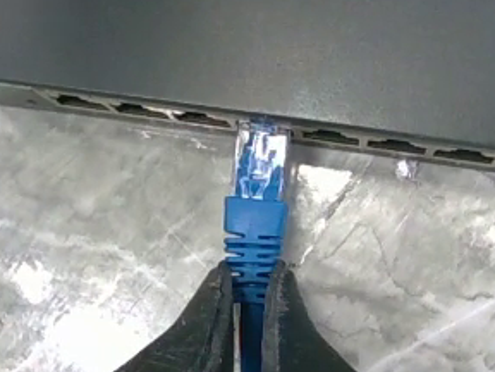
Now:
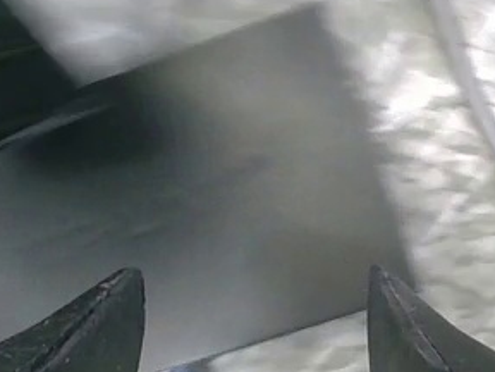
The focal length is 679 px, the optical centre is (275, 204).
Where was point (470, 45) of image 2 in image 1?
out of view
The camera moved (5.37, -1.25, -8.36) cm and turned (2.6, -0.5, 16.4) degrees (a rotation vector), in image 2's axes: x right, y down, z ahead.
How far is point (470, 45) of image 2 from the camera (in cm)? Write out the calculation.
Same point in image 1: out of view, so can't triangulate
Depth by eye ≈ 23.6 cm
